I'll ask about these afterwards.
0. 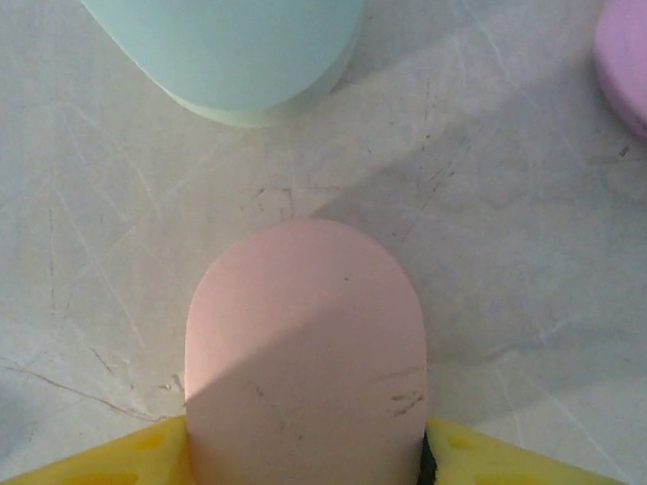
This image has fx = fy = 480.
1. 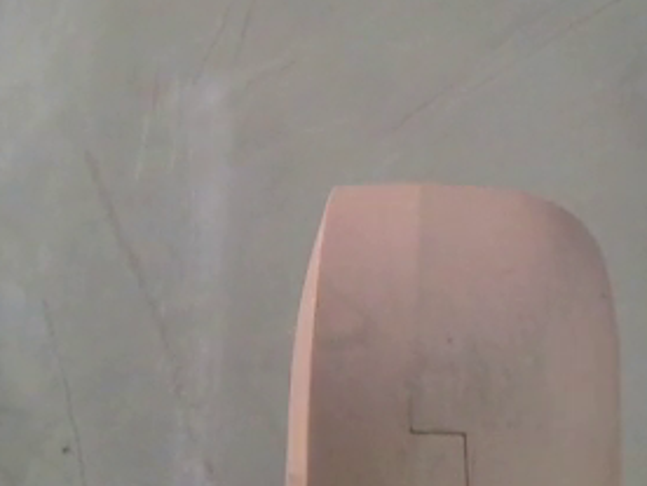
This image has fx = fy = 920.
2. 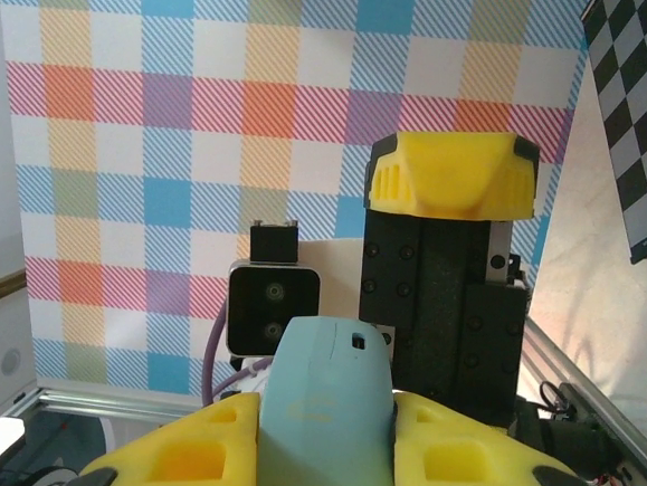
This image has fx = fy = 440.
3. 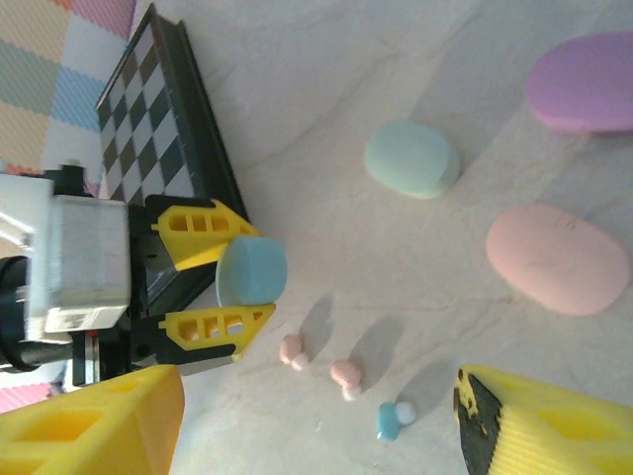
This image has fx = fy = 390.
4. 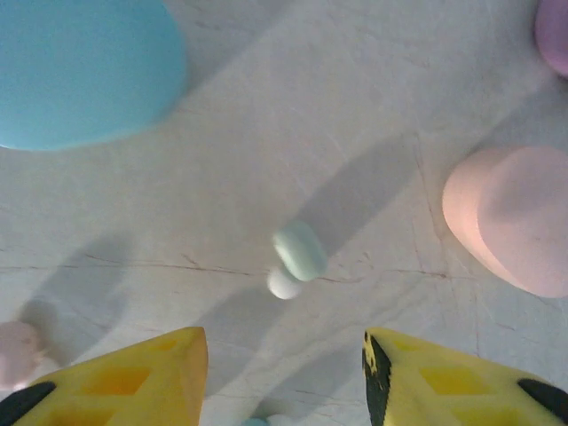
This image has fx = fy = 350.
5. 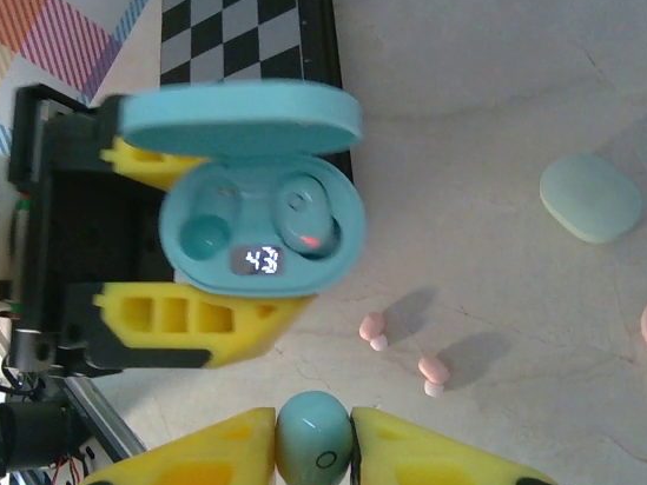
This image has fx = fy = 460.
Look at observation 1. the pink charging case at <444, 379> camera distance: 6.9 cm.
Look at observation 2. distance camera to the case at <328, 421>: 7.4 cm.
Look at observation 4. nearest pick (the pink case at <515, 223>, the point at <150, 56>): The point at <150, 56>.
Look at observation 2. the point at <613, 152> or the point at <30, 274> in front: The point at <613, 152>.
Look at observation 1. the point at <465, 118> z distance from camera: 19.5 cm.
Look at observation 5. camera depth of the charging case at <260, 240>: 13.1 cm.
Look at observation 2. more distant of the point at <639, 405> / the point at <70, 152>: The point at <70, 152>.
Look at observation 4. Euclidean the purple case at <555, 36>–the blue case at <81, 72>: 15.6 cm.
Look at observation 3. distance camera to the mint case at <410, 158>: 22.9 cm.
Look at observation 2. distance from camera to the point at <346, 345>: 9.2 cm.
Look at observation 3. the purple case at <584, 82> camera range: 17.4 cm.
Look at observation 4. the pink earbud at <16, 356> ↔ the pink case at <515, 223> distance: 16.5 cm.
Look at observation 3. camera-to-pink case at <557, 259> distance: 17.5 cm.
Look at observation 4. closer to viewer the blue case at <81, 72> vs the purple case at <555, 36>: The blue case.
